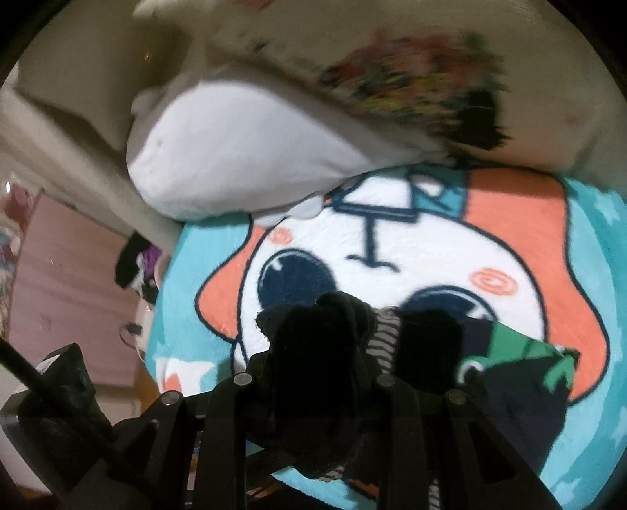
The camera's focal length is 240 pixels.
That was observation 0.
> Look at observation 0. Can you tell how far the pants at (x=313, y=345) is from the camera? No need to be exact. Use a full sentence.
Measured from the camera, the pants at (x=313, y=345) are 10 cm away.
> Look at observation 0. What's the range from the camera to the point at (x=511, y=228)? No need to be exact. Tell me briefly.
The point at (x=511, y=228) sits 17 cm from the camera.
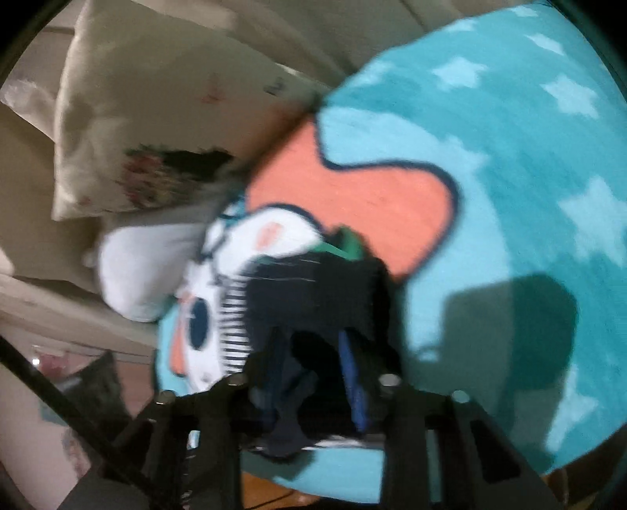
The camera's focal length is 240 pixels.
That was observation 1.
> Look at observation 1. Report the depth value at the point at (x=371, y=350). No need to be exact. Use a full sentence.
The point at (x=371, y=350) lies at roughly 9 cm from the camera.
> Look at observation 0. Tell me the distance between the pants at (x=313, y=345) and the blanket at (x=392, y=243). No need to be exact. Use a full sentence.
The distance from the pants at (x=313, y=345) to the blanket at (x=392, y=243) is 16 cm.
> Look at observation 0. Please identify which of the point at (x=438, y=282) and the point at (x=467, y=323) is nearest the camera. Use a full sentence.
Of the point at (x=467, y=323) and the point at (x=438, y=282), the one nearer the lens is the point at (x=467, y=323).
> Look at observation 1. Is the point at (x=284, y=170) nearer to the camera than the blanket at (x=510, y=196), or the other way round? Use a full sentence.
In the comparison between the blanket at (x=510, y=196) and the point at (x=284, y=170), the closer to the camera is the blanket at (x=510, y=196).
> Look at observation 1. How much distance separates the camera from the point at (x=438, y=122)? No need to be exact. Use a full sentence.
The distance between the lens and the point at (x=438, y=122) is 14 cm.
